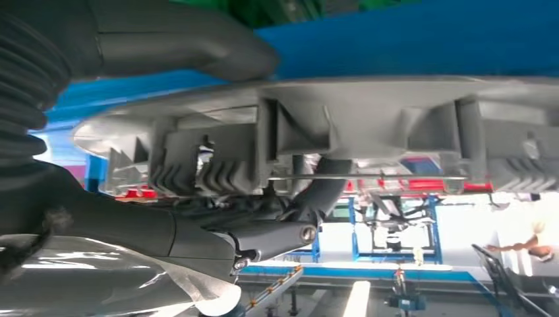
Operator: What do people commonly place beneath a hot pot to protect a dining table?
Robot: A trivet or heatproof mat
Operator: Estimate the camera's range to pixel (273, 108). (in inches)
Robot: 4.9 in
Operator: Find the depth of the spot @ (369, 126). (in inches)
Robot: 4.8 in
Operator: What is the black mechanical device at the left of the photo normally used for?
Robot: Grasping and holding objects
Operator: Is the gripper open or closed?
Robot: It is open.
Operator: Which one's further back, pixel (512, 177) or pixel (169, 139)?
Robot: Pixel (169, 139)
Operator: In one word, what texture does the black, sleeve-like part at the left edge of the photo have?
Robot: Ribbed
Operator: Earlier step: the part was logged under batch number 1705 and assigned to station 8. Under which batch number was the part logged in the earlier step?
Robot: The part was logged under batch number 1705.
